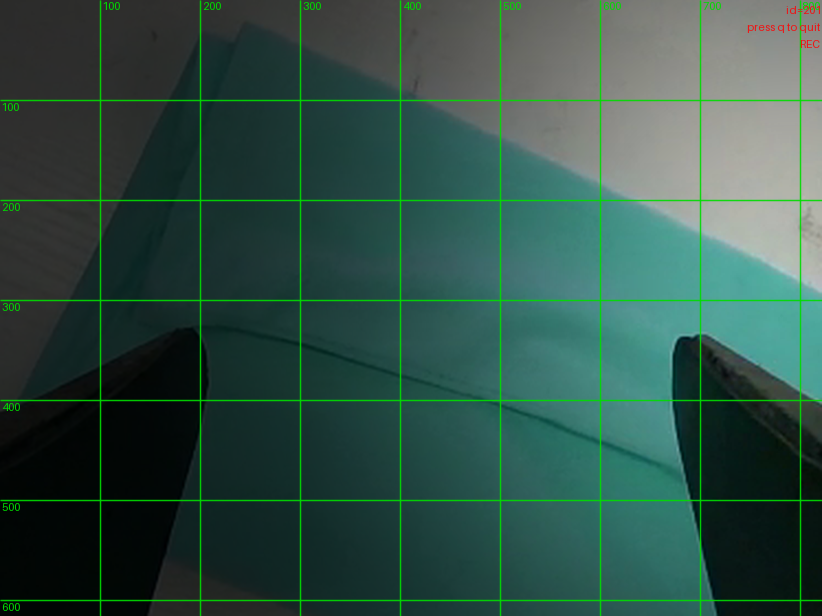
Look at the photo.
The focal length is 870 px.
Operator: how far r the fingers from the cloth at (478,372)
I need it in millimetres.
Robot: 186
